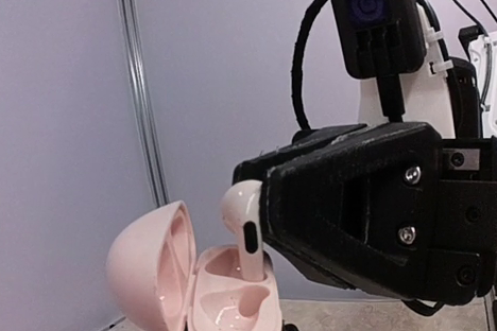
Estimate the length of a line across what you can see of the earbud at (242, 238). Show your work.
Real size ≈ 2.4 cm
Opposite edges: (241, 182), (243, 277)
Apparent size = √((243 − 241)² + (277 − 182)²) = 95 px
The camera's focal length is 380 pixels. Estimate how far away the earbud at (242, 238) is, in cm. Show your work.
Depth = focal length × real size ÷ apparent size = 380 × 2.4 ÷ 95 = 9.6 cm
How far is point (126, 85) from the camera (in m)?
0.910
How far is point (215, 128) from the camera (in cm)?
85.4
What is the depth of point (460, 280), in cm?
11.6
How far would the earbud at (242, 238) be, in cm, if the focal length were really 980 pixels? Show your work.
Depth = focal length × real size ÷ apparent size = 980 × 2.4 ÷ 95 = 24.8 cm
